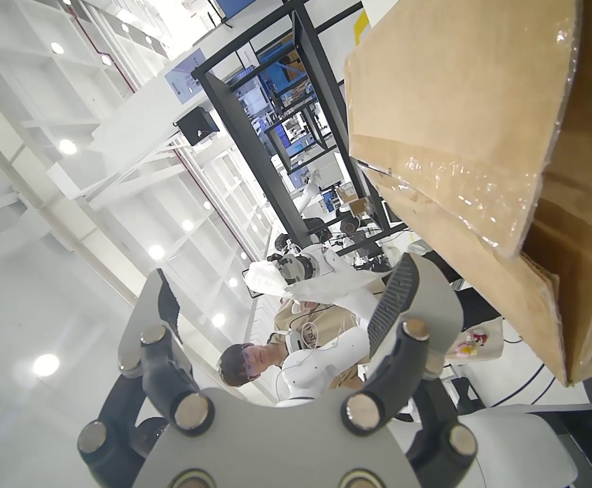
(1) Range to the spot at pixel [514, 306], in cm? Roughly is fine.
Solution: 15 cm
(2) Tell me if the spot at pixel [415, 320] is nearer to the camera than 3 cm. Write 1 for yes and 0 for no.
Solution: 0
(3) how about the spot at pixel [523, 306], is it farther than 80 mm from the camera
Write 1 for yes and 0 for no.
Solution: 1
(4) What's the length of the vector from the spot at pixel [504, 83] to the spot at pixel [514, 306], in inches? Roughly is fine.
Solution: 6 in
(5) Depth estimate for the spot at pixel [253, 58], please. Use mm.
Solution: 2988 mm
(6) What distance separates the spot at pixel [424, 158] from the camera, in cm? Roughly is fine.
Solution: 15 cm
